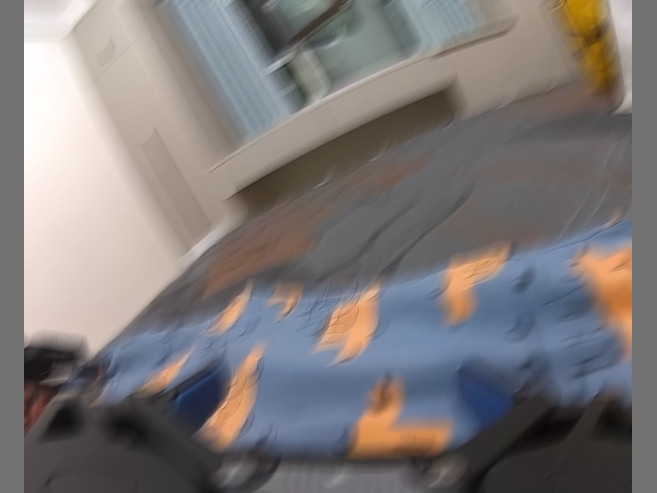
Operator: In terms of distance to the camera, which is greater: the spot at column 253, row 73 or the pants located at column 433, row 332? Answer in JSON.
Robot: {"value": "spot at column 253, row 73"}
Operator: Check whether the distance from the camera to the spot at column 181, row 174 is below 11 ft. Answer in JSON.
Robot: {"value": true}
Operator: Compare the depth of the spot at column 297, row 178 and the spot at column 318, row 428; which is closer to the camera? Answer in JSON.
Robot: {"value": "spot at column 318, row 428"}
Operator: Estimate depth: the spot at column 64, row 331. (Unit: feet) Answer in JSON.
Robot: {"value_ft": 4.3}
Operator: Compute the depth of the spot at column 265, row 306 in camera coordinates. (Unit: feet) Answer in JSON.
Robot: {"value_ft": 1.2}
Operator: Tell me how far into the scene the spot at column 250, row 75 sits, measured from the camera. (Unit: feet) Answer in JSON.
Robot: {"value_ft": 7.0}
